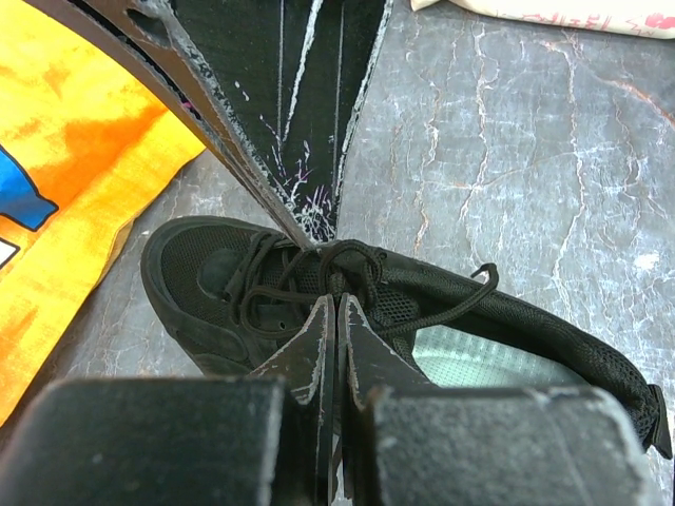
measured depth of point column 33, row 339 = 25.3 cm
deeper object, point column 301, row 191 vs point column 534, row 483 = point column 301, row 191
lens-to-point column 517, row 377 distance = 20.0 cm
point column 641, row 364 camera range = 24.1 cm
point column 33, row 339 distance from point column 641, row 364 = 36.8 cm
